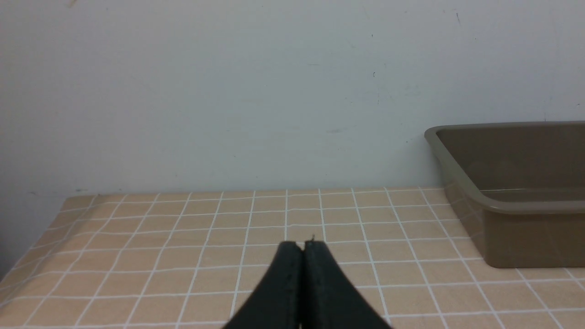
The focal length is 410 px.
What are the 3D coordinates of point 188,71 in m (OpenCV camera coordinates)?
(-0.134, -0.125, 0.522)

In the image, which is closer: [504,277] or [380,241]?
[504,277]

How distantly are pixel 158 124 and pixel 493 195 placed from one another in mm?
455

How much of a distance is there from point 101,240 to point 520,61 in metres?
0.554

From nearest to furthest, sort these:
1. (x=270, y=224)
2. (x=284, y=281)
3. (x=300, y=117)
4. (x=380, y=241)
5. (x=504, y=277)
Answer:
(x=284, y=281), (x=504, y=277), (x=380, y=241), (x=270, y=224), (x=300, y=117)

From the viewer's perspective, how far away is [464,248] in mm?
448

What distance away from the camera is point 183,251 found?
0.459 m

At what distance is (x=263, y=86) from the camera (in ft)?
1.745

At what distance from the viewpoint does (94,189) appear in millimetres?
591

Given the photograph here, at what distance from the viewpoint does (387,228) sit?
0.490m

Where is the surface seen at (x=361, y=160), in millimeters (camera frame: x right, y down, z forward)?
(93, -13, 577)

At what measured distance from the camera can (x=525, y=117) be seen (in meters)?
0.553

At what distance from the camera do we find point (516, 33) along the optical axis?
0.506 m

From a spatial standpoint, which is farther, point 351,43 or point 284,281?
point 351,43

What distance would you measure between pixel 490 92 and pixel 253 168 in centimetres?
32.9

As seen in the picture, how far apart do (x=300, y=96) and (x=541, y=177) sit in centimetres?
34.3

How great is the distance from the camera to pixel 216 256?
0.451 m

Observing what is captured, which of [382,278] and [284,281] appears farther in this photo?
[382,278]

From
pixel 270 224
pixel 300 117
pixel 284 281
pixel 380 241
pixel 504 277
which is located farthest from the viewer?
pixel 300 117

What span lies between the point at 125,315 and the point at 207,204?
0.203 metres

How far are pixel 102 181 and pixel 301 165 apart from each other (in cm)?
28.2

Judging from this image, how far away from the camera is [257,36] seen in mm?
506

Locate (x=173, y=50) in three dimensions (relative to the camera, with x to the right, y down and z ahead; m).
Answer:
(-0.150, -0.148, 0.512)
